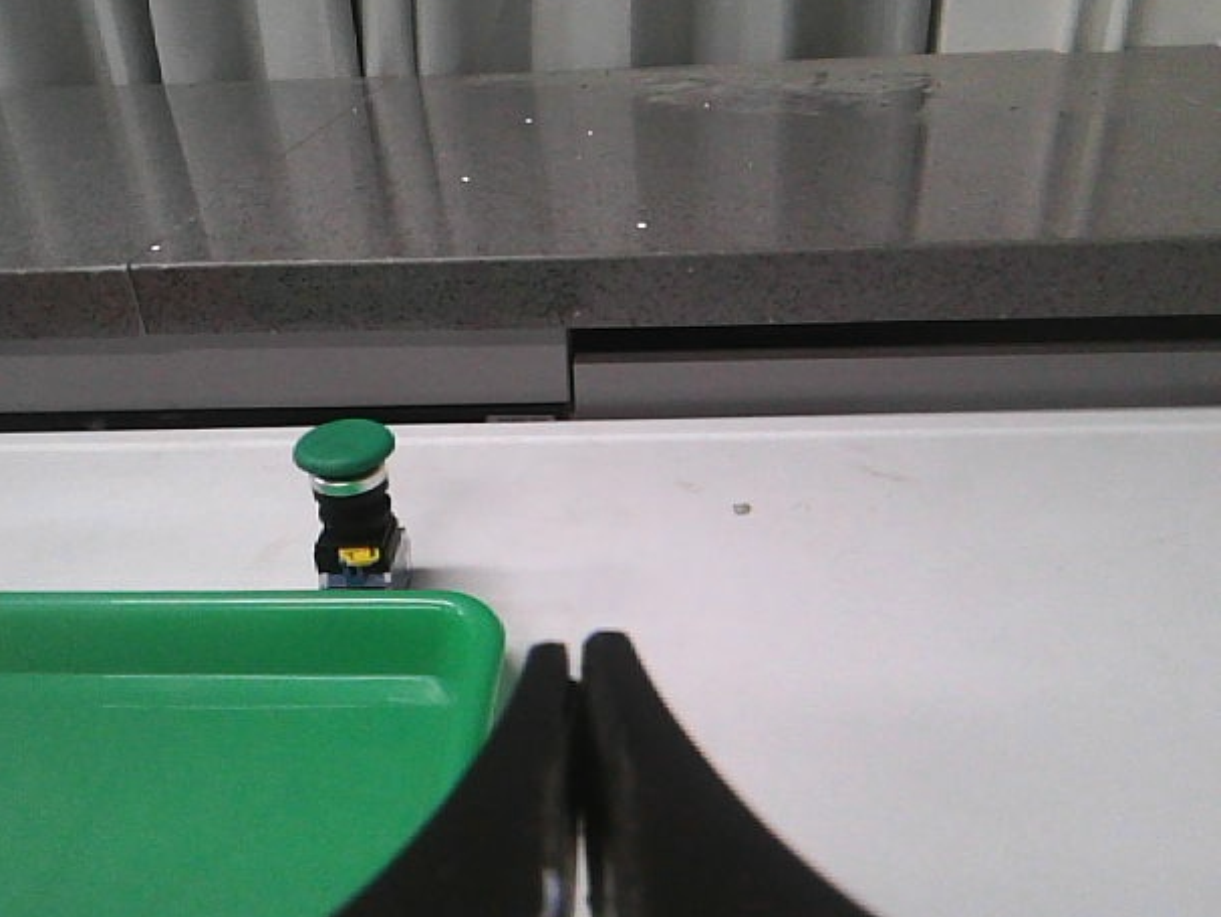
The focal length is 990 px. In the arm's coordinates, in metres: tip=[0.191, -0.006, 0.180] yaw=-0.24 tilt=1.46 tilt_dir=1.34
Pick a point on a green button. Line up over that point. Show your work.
Green button: at (349, 446)
Going straight down, the gripper lands: below the image
Gap right in the image ≈ -0.092 m
Gap up in the image ≈ 0.247 m
Image right, in the arm's axes = (cos(yaw), sin(yaw)) = (cos(-0.24), sin(-0.24)) = (0.971, -0.238)
Image up, in the arm's axes = (-sin(yaw), cos(yaw)) = (0.238, 0.971)
Move = gap right × image right + gap up × image up = -0.092 × (0.971, -0.238) + 0.247 × (0.238, 0.971) = (-0.031, 0.262) m
Target = tip + move = (0.191, -0.006) + (-0.031, 0.262) = (0.160, 0.256) m
Length of the move = √((-0.031)² + 0.262²) = 0.264 m
Lined up before the move (within 0.02 m)? 0.264 ≥ 0.02, so no
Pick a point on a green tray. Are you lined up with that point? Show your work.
Green tray: at (170, 768)
Going straight down, the gripper lands: below the image
Gap right in the image ≈ -0.147 m
Gap up in the image ≈ 0.163 m
Image right, in the arm's axes = (cos(yaw), sin(yaw)) = (cos(-0.24), sin(-0.24)) = (0.971, -0.238)
Image up, in the arm's axes = (-sin(yaw), cos(yaw)) = (0.238, 0.971)
Move = gap right × image right + gap up × image up = -0.147 × (0.971, -0.238) + 0.163 × (0.238, 0.971) = (-0.104, 0.193) m
Target = tip + move = (0.191, -0.006) + (-0.104, 0.193) = (0.087, 0.187) m
Length of the move = √((-0.104)² + 0.193²) = 0.219 m
Lined up (within 0.02 m)? 0.219 ≥ 0.02, so no
